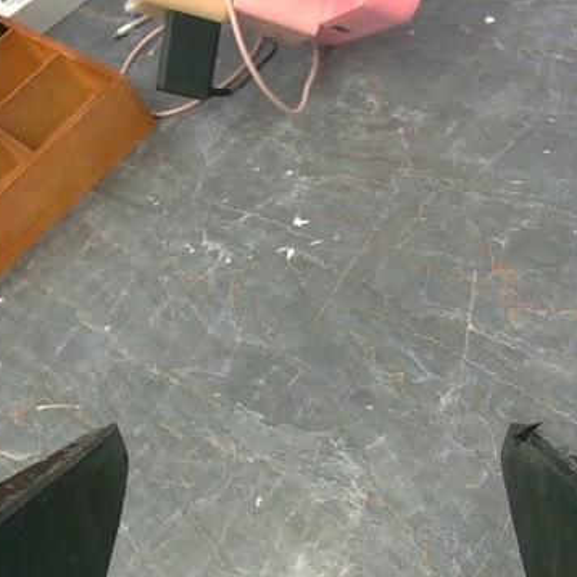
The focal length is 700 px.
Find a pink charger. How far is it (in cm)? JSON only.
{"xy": [331, 8], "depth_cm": 44.4}
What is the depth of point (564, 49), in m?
0.449
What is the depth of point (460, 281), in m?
0.386
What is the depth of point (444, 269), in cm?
39.4
